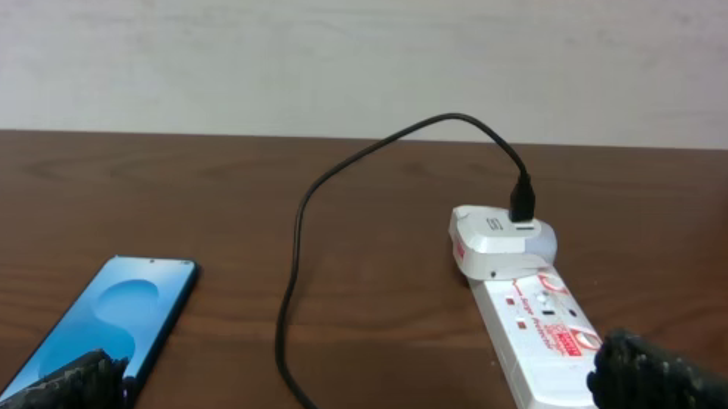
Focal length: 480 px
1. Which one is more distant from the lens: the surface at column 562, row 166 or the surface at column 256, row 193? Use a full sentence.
Out of the surface at column 562, row 166 and the surface at column 256, row 193, the one further from the camera is the surface at column 562, row 166.
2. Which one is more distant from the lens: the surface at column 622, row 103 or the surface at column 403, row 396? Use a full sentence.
Out of the surface at column 622, row 103 and the surface at column 403, row 396, the one further from the camera is the surface at column 622, row 103.
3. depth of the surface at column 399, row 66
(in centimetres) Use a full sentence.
The camera's distance to the surface at column 399, row 66 comes out to 57.4 centimeters.
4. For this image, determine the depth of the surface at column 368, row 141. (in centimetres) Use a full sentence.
Looking through the camera, the surface at column 368, row 141 is about 60.5 centimeters away.
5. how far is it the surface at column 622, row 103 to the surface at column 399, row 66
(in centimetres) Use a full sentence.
From the surface at column 622, row 103 to the surface at column 399, row 66 it is 28.7 centimeters.
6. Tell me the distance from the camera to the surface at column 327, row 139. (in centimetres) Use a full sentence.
Looking through the camera, the surface at column 327, row 139 is about 60.7 centimeters away.
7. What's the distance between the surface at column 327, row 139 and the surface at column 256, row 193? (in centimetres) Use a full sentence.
From the surface at column 327, row 139 to the surface at column 256, row 193 it is 16.0 centimeters.
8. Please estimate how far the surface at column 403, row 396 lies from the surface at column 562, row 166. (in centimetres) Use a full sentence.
Taking depth into account, the surface at column 403, row 396 and the surface at column 562, row 166 are 39.8 centimeters apart.
